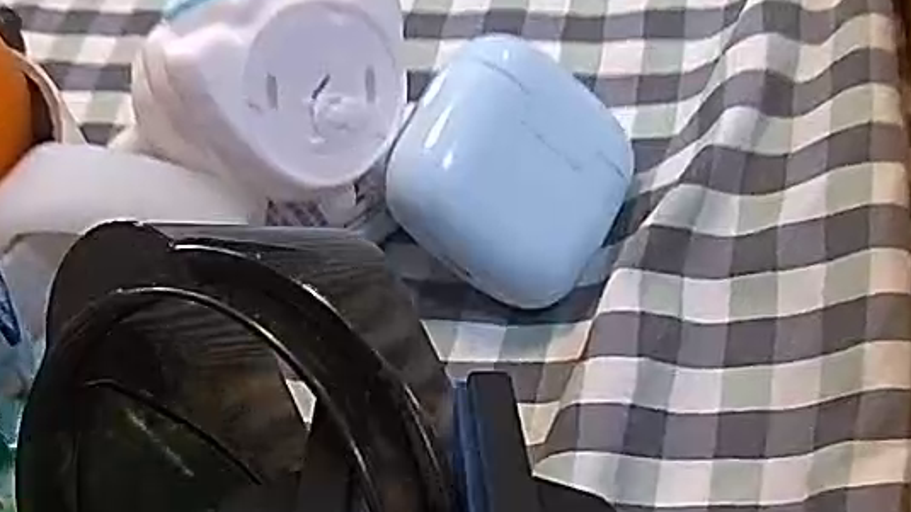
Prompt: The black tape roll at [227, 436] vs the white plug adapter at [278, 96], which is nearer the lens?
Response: The black tape roll

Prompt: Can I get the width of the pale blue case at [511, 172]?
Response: ~1.9 inches

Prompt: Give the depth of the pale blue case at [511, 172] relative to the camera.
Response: ~8.2 inches

